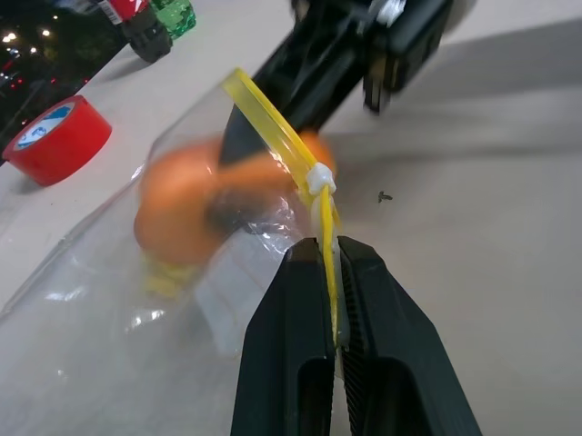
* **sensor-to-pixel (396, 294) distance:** 0.070 meters
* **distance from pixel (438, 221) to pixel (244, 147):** 0.087 meters
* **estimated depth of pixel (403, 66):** 0.122 meters
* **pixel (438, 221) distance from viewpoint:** 0.151 meters
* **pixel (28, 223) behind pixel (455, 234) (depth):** 0.206 meters
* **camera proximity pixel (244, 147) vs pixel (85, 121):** pixel (244, 147)
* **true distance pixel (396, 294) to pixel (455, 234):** 0.087 meters
